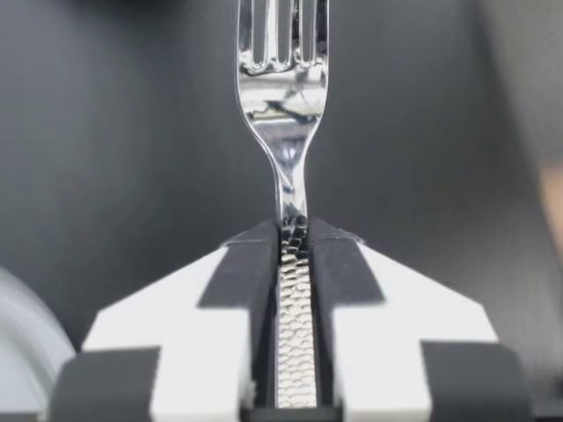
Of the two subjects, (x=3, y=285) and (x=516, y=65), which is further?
(x=516, y=65)

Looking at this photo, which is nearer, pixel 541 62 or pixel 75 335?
pixel 75 335

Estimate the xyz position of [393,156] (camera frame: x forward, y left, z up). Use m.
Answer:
(0.421, -0.071, 0.039)

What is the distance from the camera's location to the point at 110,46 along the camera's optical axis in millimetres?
438

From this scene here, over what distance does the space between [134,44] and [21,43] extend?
0.085 metres

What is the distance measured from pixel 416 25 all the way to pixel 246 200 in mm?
208

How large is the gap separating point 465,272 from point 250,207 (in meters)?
0.157

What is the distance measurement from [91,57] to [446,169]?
28.4cm

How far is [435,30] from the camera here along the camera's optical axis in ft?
1.519

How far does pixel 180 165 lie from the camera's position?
40.7cm

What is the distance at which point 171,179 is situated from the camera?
40.3 cm

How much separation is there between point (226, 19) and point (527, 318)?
12.51 inches

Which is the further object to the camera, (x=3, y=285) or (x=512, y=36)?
(x=512, y=36)

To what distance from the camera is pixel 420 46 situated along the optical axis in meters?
0.457

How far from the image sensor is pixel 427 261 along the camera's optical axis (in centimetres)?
39.2

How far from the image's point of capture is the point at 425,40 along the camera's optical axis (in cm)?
45.9

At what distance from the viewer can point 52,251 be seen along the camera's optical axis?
0.378 meters

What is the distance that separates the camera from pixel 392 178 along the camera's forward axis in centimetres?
41.4

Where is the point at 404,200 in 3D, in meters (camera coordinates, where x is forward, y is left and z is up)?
(0.408, -0.076, 0.005)

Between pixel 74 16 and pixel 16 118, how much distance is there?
0.098 metres

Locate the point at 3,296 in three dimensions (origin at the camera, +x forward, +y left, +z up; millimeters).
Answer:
(363, 191, -58)
